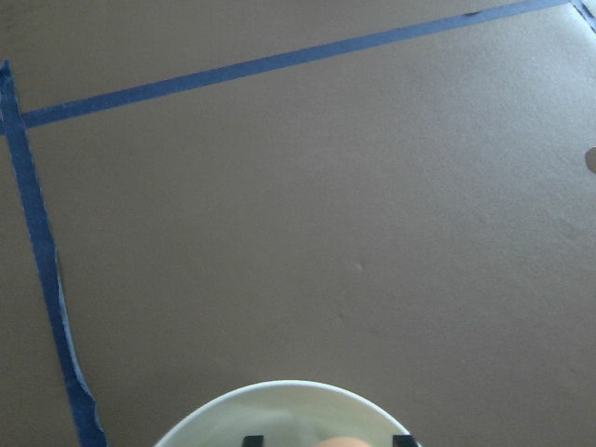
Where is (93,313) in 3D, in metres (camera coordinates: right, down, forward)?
(-0.094, 0.040, 0.199)

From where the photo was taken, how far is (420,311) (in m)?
0.225

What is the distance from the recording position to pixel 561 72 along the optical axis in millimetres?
306

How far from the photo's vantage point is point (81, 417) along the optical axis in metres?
0.183

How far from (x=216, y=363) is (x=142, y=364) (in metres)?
0.033

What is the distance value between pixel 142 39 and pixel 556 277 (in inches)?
10.93

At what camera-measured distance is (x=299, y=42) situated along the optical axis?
10.92 inches

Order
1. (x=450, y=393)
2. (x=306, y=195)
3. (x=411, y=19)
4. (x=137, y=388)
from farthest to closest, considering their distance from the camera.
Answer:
(x=411, y=19) > (x=306, y=195) > (x=450, y=393) > (x=137, y=388)

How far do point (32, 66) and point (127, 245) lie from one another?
121mm

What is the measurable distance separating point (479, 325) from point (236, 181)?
0.491 ft

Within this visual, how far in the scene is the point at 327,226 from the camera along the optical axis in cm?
23.4

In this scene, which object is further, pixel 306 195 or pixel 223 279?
pixel 306 195

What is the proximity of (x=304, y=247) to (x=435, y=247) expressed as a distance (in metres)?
0.073

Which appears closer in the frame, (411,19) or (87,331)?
(87,331)

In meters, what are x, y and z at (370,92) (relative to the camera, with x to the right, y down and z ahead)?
(0.045, -0.084, 0.272)

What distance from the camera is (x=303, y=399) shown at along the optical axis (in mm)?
186

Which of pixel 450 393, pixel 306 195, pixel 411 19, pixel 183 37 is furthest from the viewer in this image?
pixel 411 19

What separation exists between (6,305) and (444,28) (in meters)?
0.311

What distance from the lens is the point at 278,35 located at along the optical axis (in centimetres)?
27.7

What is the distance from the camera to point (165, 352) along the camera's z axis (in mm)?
198

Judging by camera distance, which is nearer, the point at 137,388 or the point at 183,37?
the point at 137,388

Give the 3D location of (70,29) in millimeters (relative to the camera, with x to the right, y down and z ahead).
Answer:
(-134, -116, 253)

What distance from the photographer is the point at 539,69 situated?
0.304 metres
